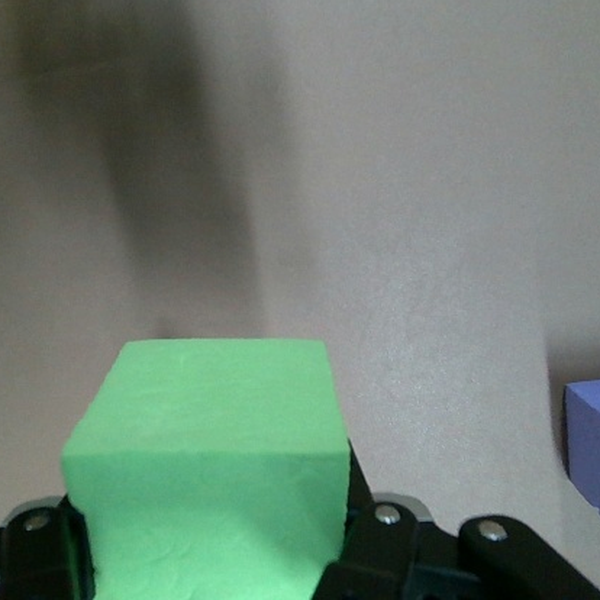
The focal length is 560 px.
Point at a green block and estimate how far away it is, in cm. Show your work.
Pixel: (207, 455)
Edges: (63, 469), (348, 469)
Size in the image = 348 - 63 = 285 px
Actual size ~ 5.8 cm
Depth = focal length * actual size / size in the image = 560 * 5.8 / 285 = 11.4 cm
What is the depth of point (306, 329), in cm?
31.0
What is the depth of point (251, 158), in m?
0.301
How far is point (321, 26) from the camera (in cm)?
29.0
